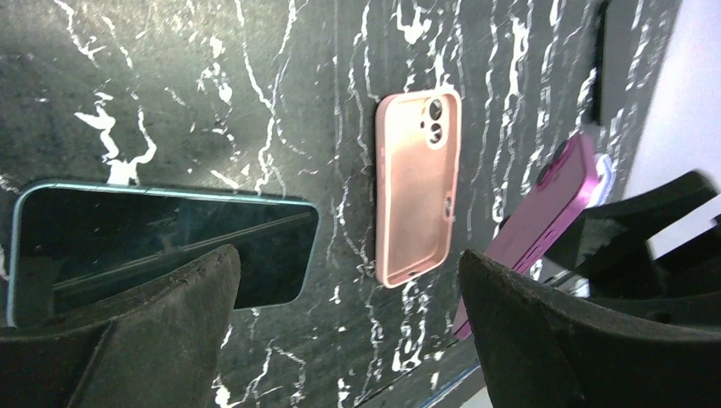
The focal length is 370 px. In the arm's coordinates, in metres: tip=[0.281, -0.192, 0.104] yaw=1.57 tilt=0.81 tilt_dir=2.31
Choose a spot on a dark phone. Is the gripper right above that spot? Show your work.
Dark phone: pixel (161, 246)
Going straight down, the gripper lands at: (264, 199)
Offset right in the picture ≈ -0.055 m
Offset up in the picture ≈ -0.013 m
Picture right, in the arm's axes = (cos(yaw), sin(yaw)) = (cos(1.57), sin(1.57)) = (0.001, 1.000)
Picture up, in the arm's axes = (-sin(yaw), cos(yaw)) = (-1.000, 0.001)
Move = offset right * picture right + offset up * picture up = -0.055 * (0.001, 1.000) + (-0.013) * (-1.000, 0.001) = (0.013, -0.055) m
New position = tip + move = (0.281, -0.192) + (0.013, -0.055) = (0.294, -0.247) m
Length of the move = sqrt(0.013^2 + (-0.055)^2) = 0.057 m
Lined up (within 0.02 m)? 0.057 >= 0.02, so no
